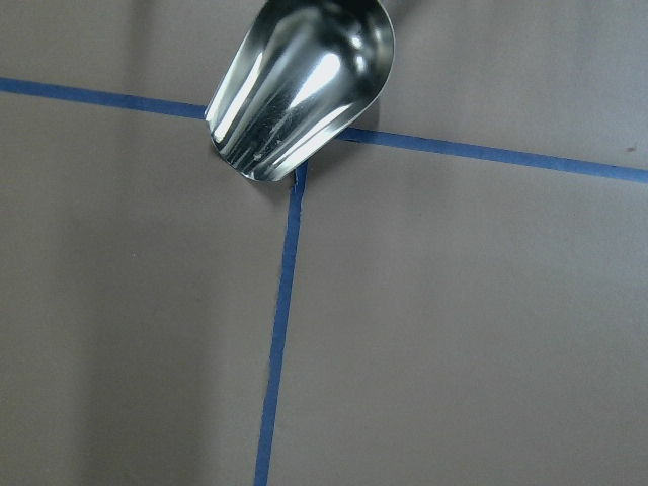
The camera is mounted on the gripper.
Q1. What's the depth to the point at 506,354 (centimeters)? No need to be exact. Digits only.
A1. 37

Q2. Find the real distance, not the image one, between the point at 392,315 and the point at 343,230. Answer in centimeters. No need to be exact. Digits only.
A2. 8

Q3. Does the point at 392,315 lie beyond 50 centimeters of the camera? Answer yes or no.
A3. no

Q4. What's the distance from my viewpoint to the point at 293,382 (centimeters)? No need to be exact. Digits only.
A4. 36

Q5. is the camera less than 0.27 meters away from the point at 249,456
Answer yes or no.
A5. no

